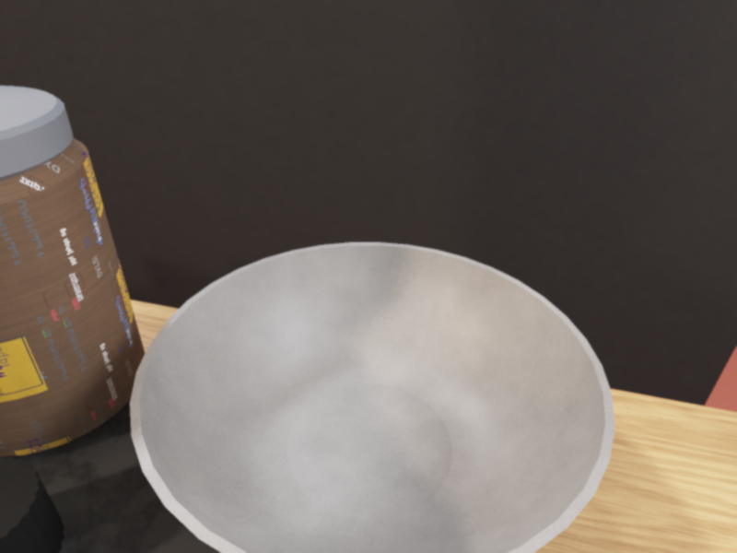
need distance the bowl seen at (371, 407) to point (263, 54)
Round it.

18 in

What's the distance to the bowl seen at (371, 407) from the camera position? Round it.

9 in

How far back from the lens is point (487, 424)? Round it.

9 in

Please report the distance between the lens and point (99, 274). Round it.

8 in

Verify: point (575, 331) has smaller depth from the camera than point (465, 251).

Yep

Which is closer to where the photo was taken from, point (171, 288) or point (263, 54)?

Point (263, 54)

Tell me the distance between the camera and point (403, 237). Round it.

25 in

